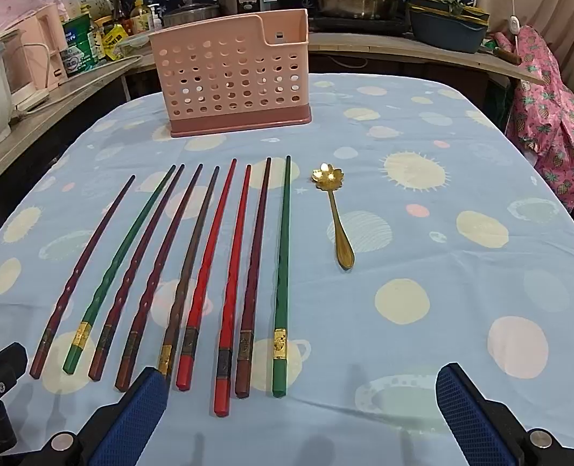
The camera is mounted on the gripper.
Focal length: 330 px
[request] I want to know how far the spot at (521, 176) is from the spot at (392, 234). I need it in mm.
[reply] 199 mm.
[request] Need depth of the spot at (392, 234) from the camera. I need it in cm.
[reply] 25 cm.
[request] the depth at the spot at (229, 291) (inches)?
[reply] 9 in.
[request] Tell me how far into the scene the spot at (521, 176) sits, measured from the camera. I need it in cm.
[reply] 30 cm.
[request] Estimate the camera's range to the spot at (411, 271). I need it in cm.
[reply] 22 cm.
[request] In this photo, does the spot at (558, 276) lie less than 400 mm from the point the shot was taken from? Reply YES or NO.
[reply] YES.
